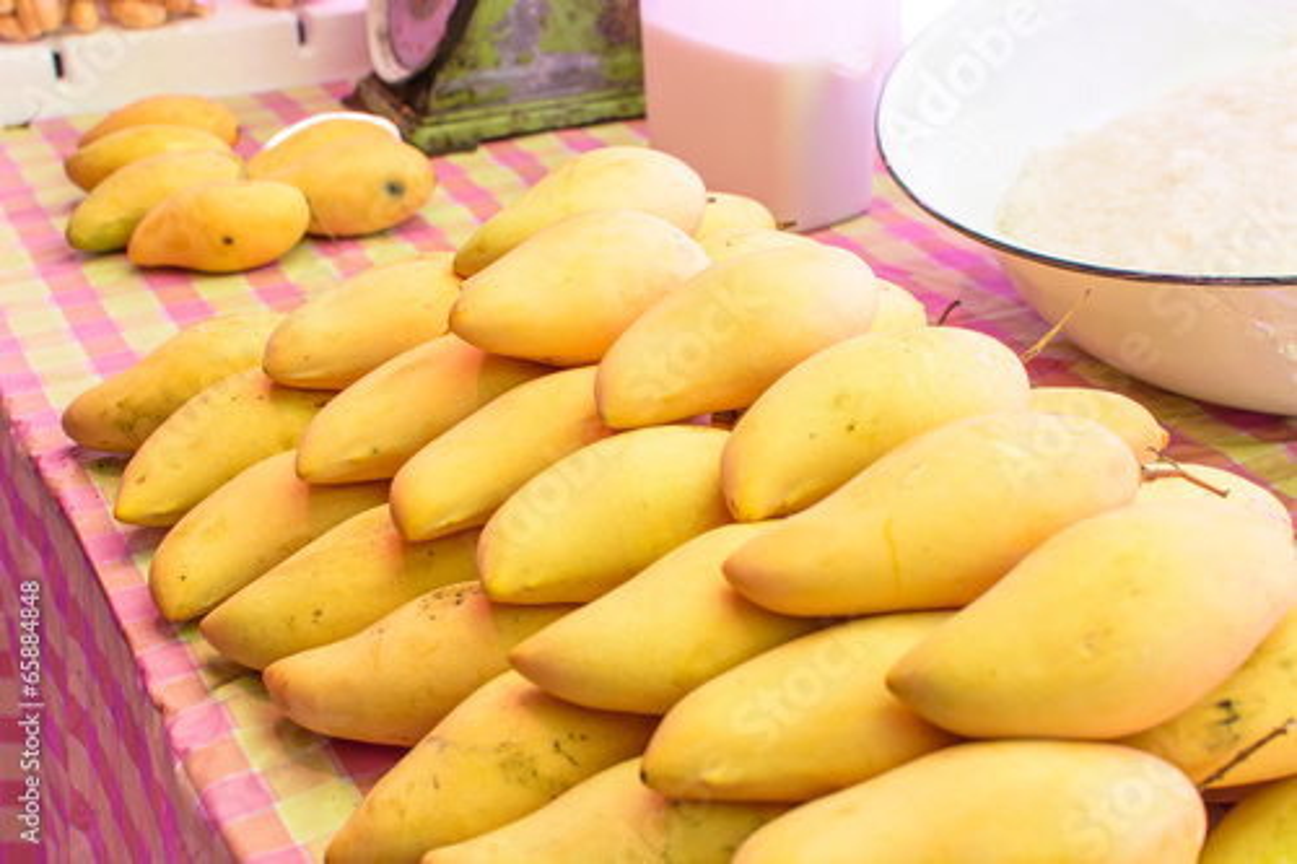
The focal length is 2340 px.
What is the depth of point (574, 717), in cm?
85.5
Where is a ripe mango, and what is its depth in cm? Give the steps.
Location: (945, 494)
Opposite edges: (737, 587), (1121, 447)
Size in pixels = √((1121 − 737)² + (587 − 447)²) = 409 px
Actual size ≈ 14.0 cm
Depth = focal length × actual size ÷ size in pixels = 2340 × 14.0 ÷ 409 = 80.1 cm
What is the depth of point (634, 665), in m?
0.821
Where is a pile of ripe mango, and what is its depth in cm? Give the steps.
Location: (229, 193)
Opposite edges: (73, 182), (434, 177)
Size in pixels = √((434 − 73)² + (182 − 177)²) = 361 px
Actual size ≈ 24.1 cm
Depth = focal length × actual size ÷ size in pixels = 2340 × 24.1 ÷ 361 = 156.2 cm
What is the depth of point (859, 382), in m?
0.868
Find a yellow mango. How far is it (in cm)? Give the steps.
Location: (999, 813)
Opposite edges: (740, 849), (1202, 803)
Size in pixels = √((1202 − 740)² + (849 − 803)²) = 464 px
Actual size ≈ 14.6 cm
Depth = focal length × actual size ÷ size in pixels = 2340 × 14.6 ÷ 464 = 73.6 cm
